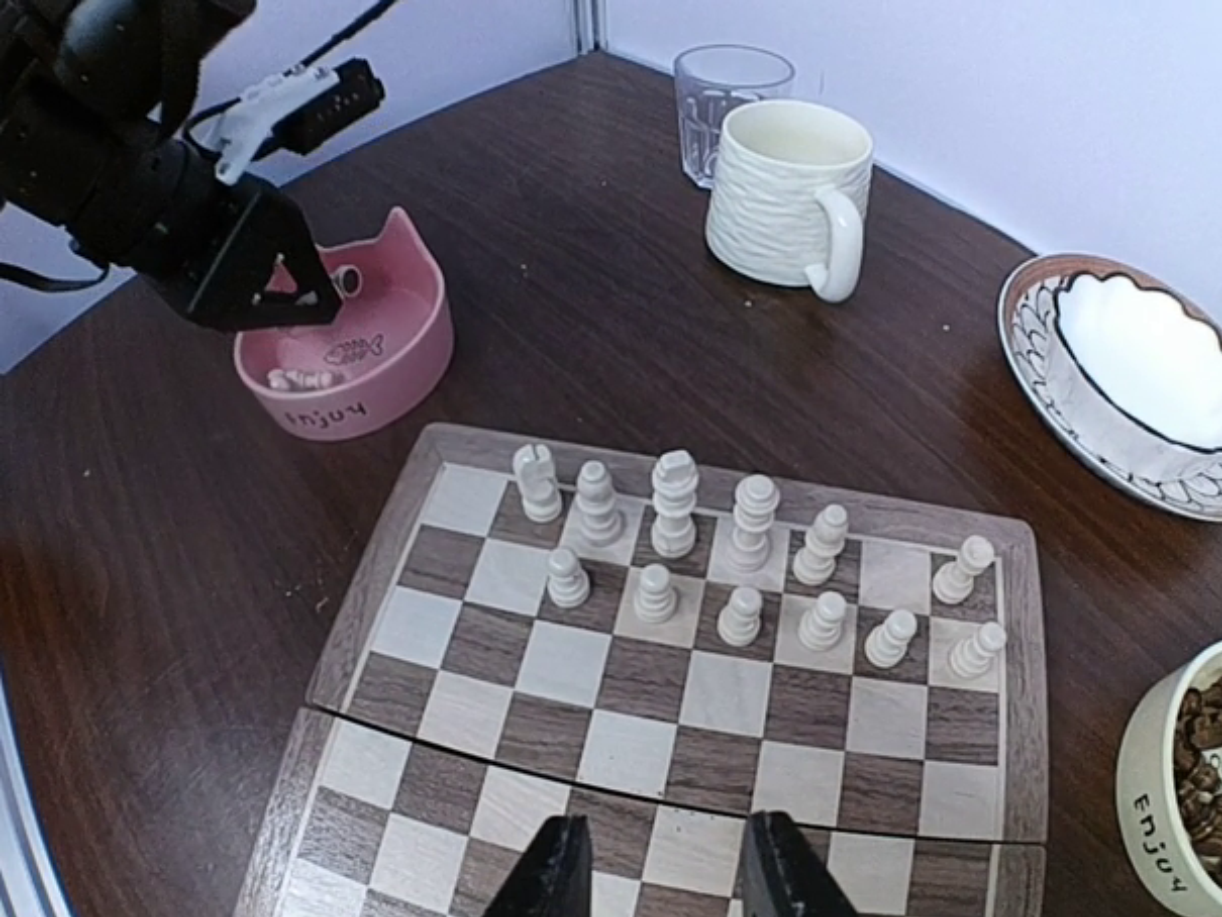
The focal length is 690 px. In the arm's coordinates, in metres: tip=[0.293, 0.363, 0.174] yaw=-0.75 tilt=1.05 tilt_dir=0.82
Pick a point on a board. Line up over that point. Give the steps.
Board: at (392, 837)
Going straight down, the gripper lands at: (671, 888)
Error right in the picture: about -0.098 m
Error up in the picture: about 0.013 m
Picture right, in the arm's axes = (cos(yaw), sin(yaw)) = (cos(-0.75), sin(-0.75)) = (0.732, -0.682)
Picture up, in the arm's axes = (-sin(yaw), cos(yaw)) = (0.682, 0.732)
Move = error right * picture right + error up * picture up = -0.098 * (0.732, -0.682) + 0.013 * (0.682, 0.732) = (-0.063, 0.076) m
Target = tip + move = (0.293, 0.363) + (-0.063, 0.076) = (0.230, 0.439) m
Length of the move = sqrt((-0.063)^2 + 0.076^2) = 0.099 m
Lined up to begin with (within 0.02 m)? 0.099 >= 0.02, so no
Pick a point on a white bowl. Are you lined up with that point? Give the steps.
White bowl: at (1142, 374)
Going straight down, the gripper lands at: (671, 888)
Error right in the picture: about 0.292 m
Error up in the picture: about 0.240 m
Picture right, in the arm's axes = (cos(yaw), sin(yaw)) = (cos(-0.75), sin(-0.75)) = (0.732, -0.682)
Picture up, in the arm's axes = (-sin(yaw), cos(yaw)) = (0.682, 0.732)
Move = error right * picture right + error up * picture up = 0.292 * (0.732, -0.682) + 0.240 * (0.682, 0.732) = (0.377, -0.023) m
Target = tip + move = (0.293, 0.363) + (0.377, -0.023) = (0.670, 0.340) m
Length of the move = sqrt(0.377^2 + (-0.023)^2) = 0.378 m
Lined up (within 0.02 m)? 0.378 >= 0.02, so no
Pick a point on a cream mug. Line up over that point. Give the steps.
Cream mug: at (792, 176)
Going straight down, the gripper lands at: (671, 888)
Error right in the picture: about 0.074 m
Error up in the picture: about 0.323 m
Picture right, in the arm's axes = (cos(yaw), sin(yaw)) = (cos(-0.75), sin(-0.75)) = (0.732, -0.682)
Picture up, in the arm's axes = (-sin(yaw), cos(yaw)) = (0.682, 0.732)
Move = error right * picture right + error up * picture up = 0.074 * (0.732, -0.682) + 0.323 * (0.682, 0.732) = (0.274, 0.186) m
Target = tip + move = (0.293, 0.363) + (0.274, 0.186) = (0.567, 0.549) m
Length of the move = sqrt(0.274^2 + 0.186^2) = 0.331 m
Lined up to begin with (within 0.02 m)? 0.331 >= 0.02, so no
